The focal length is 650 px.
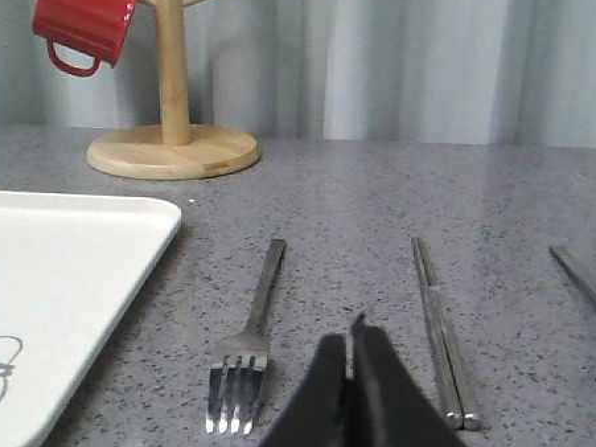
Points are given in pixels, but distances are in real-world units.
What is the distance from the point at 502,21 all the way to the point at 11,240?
464 millimetres

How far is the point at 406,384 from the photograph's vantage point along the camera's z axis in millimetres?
92

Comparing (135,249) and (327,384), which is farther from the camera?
(135,249)

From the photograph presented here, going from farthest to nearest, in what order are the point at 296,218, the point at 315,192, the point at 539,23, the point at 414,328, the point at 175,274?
the point at 539,23
the point at 315,192
the point at 296,218
the point at 175,274
the point at 414,328

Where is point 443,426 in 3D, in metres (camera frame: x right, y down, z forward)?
(0.018, 0.025, 0.082)

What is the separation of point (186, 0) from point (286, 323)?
1.107ft

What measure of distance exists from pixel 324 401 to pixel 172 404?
0.662 ft

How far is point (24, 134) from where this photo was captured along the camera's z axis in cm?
65.6

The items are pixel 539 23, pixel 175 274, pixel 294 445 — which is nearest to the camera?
pixel 294 445

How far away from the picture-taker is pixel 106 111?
0.692 meters

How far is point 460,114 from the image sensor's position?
2.134ft

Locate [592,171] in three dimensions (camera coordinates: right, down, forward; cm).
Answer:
(27.0, -4.8, 58.3)

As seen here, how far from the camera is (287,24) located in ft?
2.101

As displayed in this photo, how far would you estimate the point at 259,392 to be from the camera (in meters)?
0.278

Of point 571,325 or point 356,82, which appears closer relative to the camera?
point 571,325

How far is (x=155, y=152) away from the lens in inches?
22.47

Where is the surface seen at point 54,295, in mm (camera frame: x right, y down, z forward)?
(-128, 38, 358)

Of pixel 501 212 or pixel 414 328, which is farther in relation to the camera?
pixel 501 212

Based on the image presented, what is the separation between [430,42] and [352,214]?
0.247m

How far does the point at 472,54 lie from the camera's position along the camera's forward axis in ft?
2.050

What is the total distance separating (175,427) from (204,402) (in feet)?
0.058

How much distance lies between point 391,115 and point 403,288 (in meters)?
0.331

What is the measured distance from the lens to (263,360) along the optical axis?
296mm
